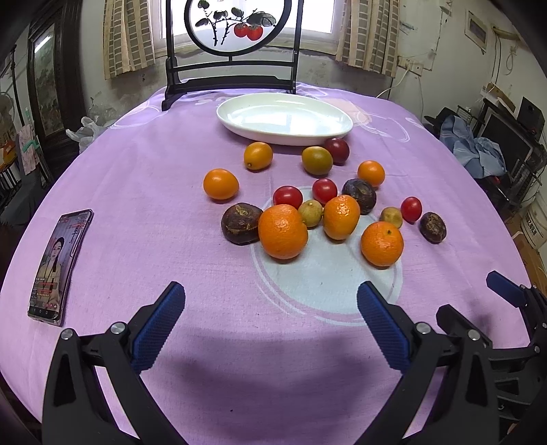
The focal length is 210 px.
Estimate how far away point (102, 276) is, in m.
0.156
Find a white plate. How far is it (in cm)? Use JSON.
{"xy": [272, 118], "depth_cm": 38.6}
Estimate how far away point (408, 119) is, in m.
0.478
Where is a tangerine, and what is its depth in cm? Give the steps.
Pixel: (282, 227)
Endpoints: (269, 207), (294, 256)
Size in pixels = sqrt((294 - 269)^2 + (256 - 207)^2) = 55 px
Physical size ≈ 4.5 cm
Distance = focal length * physical size / size in pixels = 210 * 4.5 / 55 = 17.2 cm
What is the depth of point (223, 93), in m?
0.487
